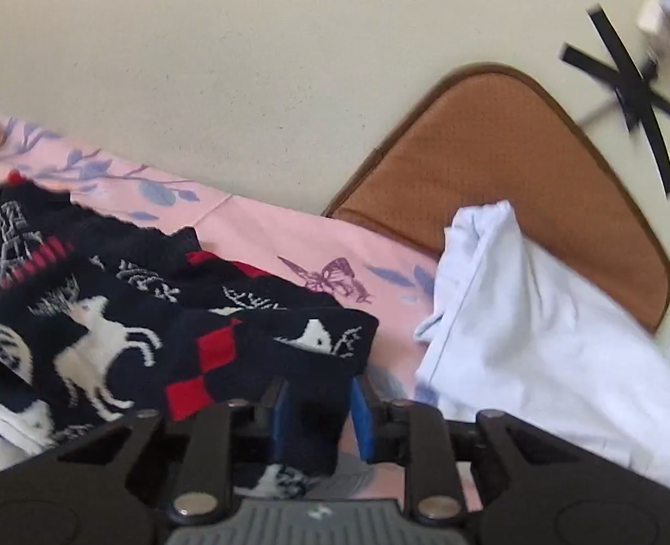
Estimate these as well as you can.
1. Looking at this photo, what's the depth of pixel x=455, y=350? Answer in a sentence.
The image puts pixel x=455, y=350 at a depth of 24 cm.
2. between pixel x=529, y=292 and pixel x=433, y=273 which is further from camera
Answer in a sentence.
Out of pixel x=529, y=292 and pixel x=433, y=273, the one further from the camera is pixel x=433, y=273.
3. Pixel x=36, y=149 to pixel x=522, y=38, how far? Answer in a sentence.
The vector from pixel x=36, y=149 to pixel x=522, y=38 has a length of 49 cm.
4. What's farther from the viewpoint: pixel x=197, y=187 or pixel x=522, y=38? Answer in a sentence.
Between pixel x=522, y=38 and pixel x=197, y=187, the one that lies farther from the camera is pixel x=197, y=187.
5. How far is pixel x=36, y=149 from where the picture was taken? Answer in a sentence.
In this image, the depth of pixel x=36, y=149 is roughly 36 cm.
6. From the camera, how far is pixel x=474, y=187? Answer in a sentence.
The z-distance from the camera to pixel x=474, y=187 is 33 cm.
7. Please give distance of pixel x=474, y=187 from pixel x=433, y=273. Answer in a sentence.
The segment joining pixel x=474, y=187 and pixel x=433, y=273 has a length of 9 cm.
